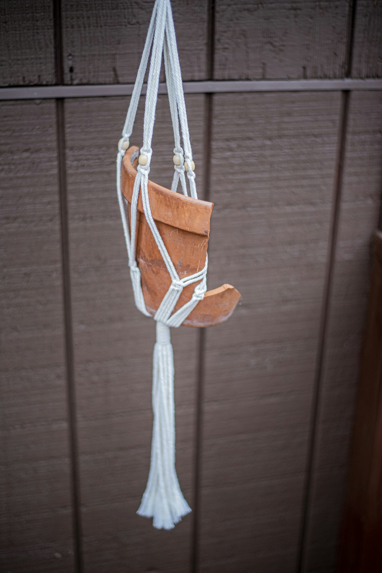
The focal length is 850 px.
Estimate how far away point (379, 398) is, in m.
1.183
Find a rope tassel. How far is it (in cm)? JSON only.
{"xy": [164, 441], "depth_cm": 103.3}
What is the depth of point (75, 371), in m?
1.140
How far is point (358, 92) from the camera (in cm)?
109.6
